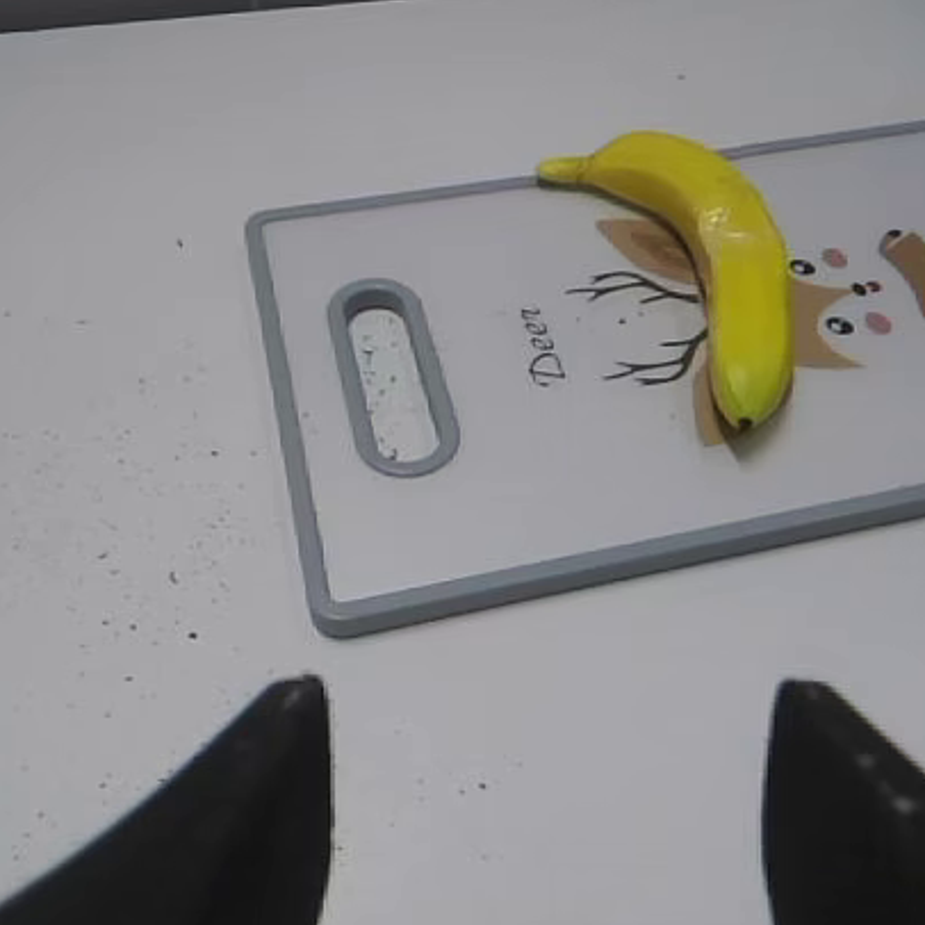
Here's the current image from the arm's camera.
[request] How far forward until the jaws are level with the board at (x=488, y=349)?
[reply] Approximately 36.2 cm.
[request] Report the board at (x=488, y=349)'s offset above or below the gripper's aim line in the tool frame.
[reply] The gripper should go 4.7 cm down.
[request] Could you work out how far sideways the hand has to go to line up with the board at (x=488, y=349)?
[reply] That's 2.2 cm to the left.
